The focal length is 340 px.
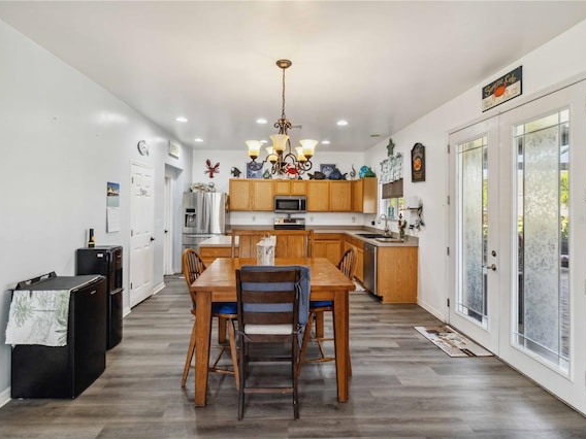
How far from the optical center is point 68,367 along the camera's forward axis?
7.73 ft

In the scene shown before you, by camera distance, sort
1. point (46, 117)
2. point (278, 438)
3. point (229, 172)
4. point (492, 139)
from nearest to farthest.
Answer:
point (278, 438) < point (46, 117) < point (492, 139) < point (229, 172)

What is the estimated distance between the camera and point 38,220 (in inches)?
103

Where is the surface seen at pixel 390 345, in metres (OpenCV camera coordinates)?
(0.97, 1.26, 3.41)

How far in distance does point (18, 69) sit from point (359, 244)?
4971 mm

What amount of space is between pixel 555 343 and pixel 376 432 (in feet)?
5.16

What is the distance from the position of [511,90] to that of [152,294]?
16.8 ft

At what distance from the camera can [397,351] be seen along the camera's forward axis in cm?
326

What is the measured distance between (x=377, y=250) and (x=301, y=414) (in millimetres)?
3069

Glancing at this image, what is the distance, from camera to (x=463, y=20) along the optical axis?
228 centimetres

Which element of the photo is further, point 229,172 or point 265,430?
point 229,172

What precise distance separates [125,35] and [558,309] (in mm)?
3768

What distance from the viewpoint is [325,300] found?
2.52 metres

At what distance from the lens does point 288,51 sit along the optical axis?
8.93 ft

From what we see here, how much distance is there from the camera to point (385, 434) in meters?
2.07

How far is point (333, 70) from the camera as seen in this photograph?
10.2 feet

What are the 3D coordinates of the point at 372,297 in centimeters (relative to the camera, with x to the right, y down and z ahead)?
(122, 119, 524)

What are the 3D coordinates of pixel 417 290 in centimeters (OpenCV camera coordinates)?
(179, 102, 495)

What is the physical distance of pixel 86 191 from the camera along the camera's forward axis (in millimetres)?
3303

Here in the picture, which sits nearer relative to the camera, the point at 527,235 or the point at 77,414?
the point at 77,414

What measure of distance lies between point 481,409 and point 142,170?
4559mm

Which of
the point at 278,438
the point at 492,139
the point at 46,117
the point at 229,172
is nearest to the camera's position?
the point at 278,438

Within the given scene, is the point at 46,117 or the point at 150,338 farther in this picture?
the point at 150,338
